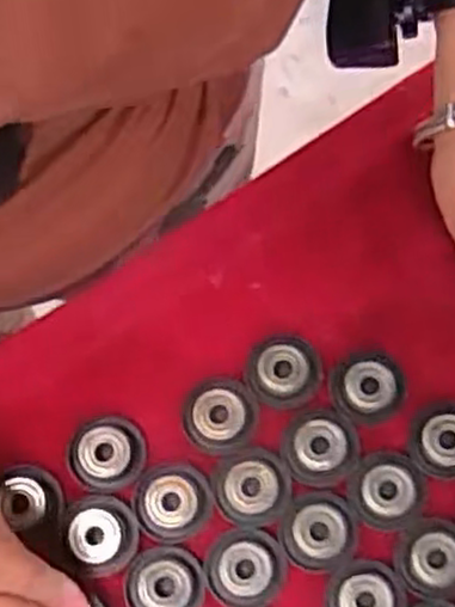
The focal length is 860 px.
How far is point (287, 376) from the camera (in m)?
0.37
